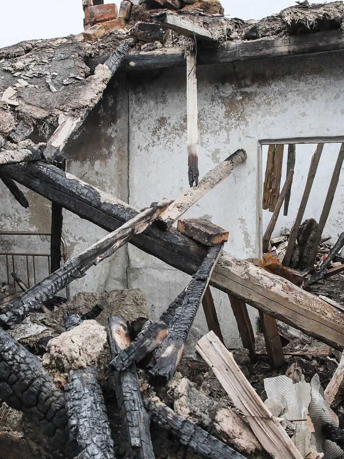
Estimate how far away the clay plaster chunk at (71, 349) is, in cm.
202.5
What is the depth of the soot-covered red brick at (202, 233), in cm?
295.3
